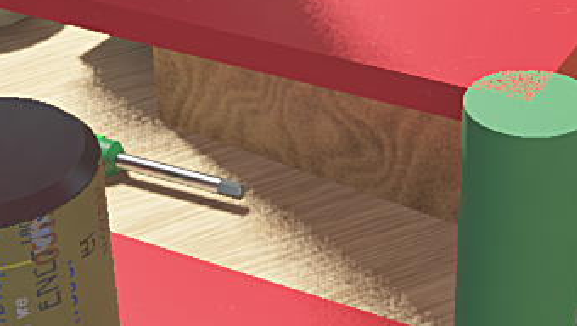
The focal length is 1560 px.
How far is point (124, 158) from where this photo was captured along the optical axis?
0.640 metres

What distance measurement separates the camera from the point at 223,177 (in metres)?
0.646

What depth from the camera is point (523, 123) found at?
21.2cm

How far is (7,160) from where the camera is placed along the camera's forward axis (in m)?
0.424
